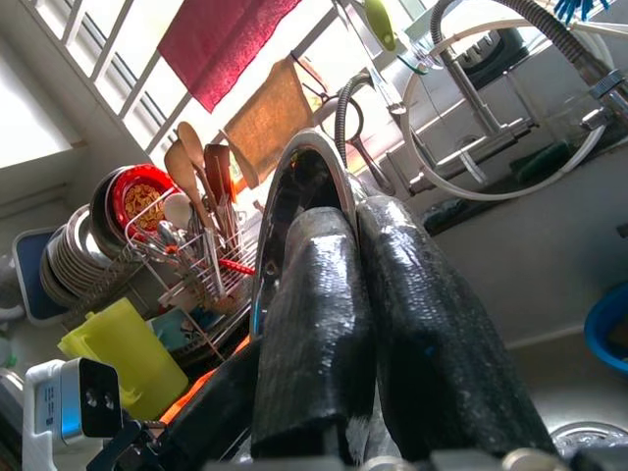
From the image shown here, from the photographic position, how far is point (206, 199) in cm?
76.0

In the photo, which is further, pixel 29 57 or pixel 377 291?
pixel 29 57

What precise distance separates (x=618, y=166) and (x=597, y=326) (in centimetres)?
19.2

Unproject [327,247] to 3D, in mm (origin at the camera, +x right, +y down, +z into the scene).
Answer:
(3, 3, 67)

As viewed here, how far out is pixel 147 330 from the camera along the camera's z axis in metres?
0.77

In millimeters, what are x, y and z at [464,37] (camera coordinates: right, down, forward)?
(184, -233, 471)

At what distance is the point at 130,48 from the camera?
834mm

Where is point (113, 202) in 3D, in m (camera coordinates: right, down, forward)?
(-0.365, -0.051, 0.718)

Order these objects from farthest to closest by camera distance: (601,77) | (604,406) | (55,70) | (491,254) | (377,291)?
1. (55,70)
2. (491,254)
3. (604,406)
4. (601,77)
5. (377,291)

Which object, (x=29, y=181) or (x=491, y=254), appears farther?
(x=29, y=181)

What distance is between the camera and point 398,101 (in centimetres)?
55.2

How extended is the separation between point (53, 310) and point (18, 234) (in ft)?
0.75

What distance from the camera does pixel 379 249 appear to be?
0.07 m

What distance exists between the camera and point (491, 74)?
0.52 metres

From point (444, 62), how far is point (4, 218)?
40.98 inches

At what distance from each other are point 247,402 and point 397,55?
47.6 centimetres

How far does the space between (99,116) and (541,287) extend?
37.36 inches

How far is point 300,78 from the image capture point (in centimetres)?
66.3

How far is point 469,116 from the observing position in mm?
551

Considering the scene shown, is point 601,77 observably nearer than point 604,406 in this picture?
Yes

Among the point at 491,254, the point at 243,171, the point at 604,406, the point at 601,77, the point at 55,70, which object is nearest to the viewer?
the point at 601,77

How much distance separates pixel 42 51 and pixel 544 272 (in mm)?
1107

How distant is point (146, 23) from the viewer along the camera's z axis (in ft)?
2.59
